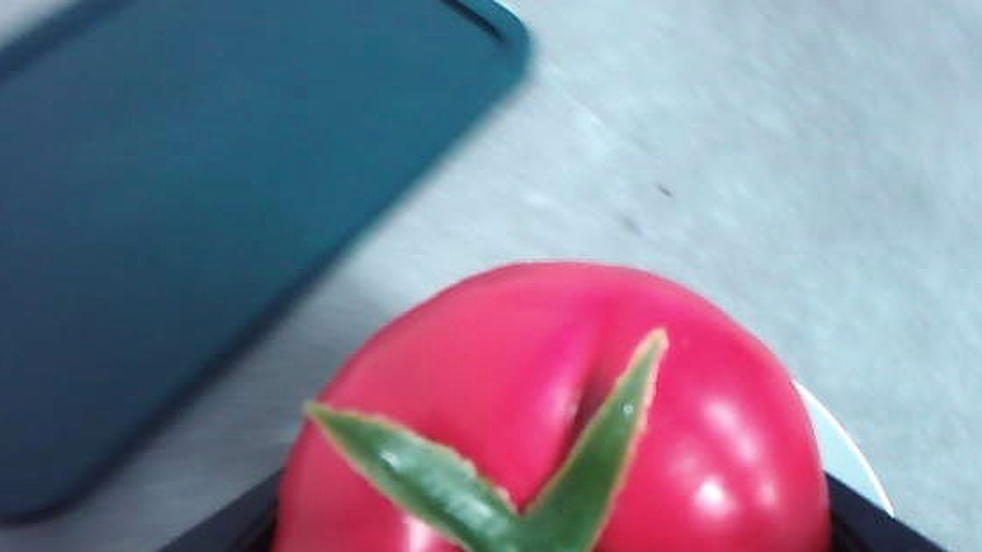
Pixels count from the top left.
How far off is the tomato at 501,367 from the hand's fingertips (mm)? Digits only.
31
